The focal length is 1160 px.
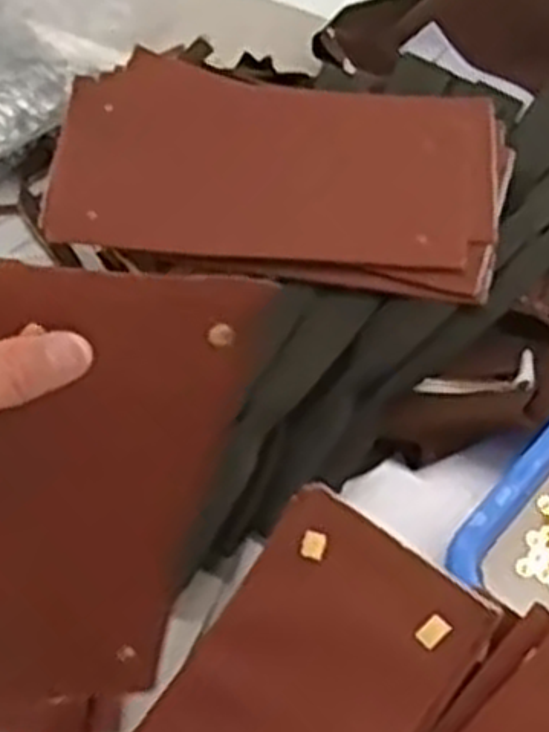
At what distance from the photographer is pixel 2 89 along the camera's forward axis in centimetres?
75.5

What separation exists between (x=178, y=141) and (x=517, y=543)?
318mm

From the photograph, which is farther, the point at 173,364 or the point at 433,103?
the point at 433,103

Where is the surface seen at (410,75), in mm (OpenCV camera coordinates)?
(91, -194, 774)

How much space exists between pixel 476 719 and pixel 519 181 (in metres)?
0.339

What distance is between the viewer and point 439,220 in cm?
69.0

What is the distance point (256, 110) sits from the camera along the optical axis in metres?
0.720

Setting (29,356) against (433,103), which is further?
(433,103)

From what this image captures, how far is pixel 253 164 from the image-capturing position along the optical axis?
70.9 centimetres

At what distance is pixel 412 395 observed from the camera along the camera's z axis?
69.4 centimetres

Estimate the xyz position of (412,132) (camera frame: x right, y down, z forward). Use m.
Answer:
(0.084, -0.143, 0.708)

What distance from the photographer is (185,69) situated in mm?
730

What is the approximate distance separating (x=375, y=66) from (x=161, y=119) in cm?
15.6

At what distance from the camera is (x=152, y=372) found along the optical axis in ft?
1.512

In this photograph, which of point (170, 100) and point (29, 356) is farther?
point (170, 100)

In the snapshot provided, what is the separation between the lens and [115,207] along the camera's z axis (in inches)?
27.93

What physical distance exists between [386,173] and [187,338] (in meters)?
0.285

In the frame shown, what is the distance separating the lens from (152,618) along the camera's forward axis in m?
0.572

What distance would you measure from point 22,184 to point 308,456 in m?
0.268

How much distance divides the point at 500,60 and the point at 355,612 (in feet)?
1.304

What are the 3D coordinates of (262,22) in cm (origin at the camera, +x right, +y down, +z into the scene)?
(-0.9, -24.3, 82.3)
